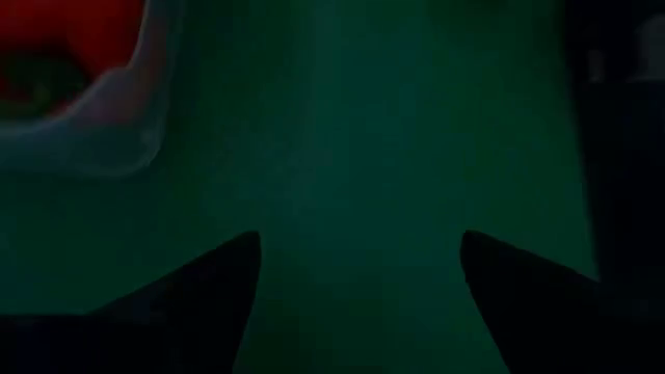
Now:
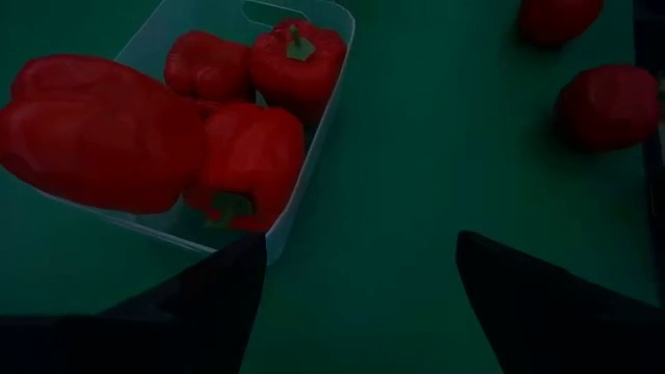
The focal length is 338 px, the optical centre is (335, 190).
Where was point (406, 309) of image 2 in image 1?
[332, 181]
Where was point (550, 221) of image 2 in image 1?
[470, 60]
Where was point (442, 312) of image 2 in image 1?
[371, 176]
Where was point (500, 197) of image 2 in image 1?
[416, 41]
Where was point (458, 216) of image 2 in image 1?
[374, 68]
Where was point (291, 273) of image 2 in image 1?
[182, 169]
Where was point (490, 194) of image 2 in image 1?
[406, 39]
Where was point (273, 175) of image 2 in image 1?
[102, 19]
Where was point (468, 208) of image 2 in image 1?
[383, 58]
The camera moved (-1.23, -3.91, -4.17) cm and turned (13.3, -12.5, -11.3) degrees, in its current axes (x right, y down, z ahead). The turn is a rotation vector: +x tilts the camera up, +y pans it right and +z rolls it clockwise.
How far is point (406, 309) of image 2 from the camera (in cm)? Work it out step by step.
In image 1: (332, 181)
Lens distortion: small
With the camera's turn undone = (332, 181) rotated by (-13.3, 12.5, 11.3) degrees = (401, 268)
Parallax in y = 268 − 309 = -41 px
Pixels from centre = 268 − 190 = 78 px
Depth = (focal length × move down − pixels from centre × move ahead) ÷ parallax = (338 × (-3.91) − 78 × (-4.17)) ÷ (-41) = (-1321.58 − (-325.26)) ÷ (-41) = -996.32 ÷ (-41) = 24.3 cm
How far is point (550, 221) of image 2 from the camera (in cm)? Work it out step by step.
In image 1: (470, 60)
Lens distortion: small
With the camera's turn undone = (470, 60) rotated by (-13.3, 12.5, 11.3) degrees = (572, 171)
Parallax in y = 171 − 221 = -50 px
Pixels from centre = 171 − 190 = -19 px
Depth = (focal length × move down − pixels from centre × move ahead) ÷ parallax = (338 × (-3.91) − (-19) × (-4.17)) ÷ (-50) = (-1321.58 − 79.23) ÷ (-50) = -1400.81 ÷ (-50) = 28.0 cm
